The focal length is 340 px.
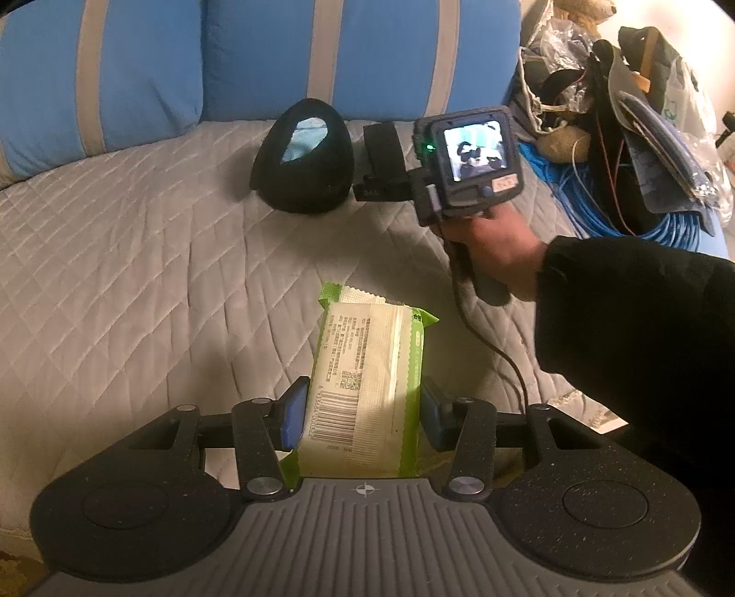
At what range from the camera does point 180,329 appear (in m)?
0.283

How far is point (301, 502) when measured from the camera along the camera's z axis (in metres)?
0.057

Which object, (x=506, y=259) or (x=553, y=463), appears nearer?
(x=553, y=463)

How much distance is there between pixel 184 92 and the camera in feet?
1.327

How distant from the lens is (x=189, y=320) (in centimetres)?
29.0

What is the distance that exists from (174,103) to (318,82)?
235 millimetres

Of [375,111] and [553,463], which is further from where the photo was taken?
[375,111]

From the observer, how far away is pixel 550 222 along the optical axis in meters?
0.484

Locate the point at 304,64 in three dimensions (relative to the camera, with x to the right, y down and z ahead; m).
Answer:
(-0.095, -0.383, 0.436)

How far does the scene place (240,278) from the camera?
32.8 centimetres

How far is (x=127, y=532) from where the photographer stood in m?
0.040

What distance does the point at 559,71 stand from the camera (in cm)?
49.1

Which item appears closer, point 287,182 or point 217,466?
point 217,466

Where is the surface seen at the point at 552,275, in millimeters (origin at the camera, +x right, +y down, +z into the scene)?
(147, -24, 238)

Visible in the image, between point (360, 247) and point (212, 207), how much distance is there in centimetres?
19.0

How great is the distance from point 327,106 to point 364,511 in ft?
1.439

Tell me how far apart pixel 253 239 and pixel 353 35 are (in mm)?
380

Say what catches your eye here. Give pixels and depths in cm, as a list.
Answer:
- green pack (367, 381): 13.4 cm
